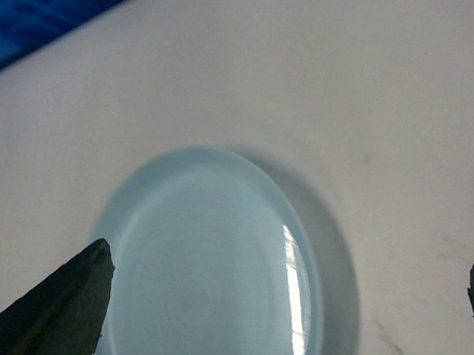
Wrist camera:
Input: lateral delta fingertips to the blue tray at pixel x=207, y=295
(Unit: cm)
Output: 3.6 cm to the left
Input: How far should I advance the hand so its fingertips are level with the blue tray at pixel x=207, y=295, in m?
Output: 0.103 m
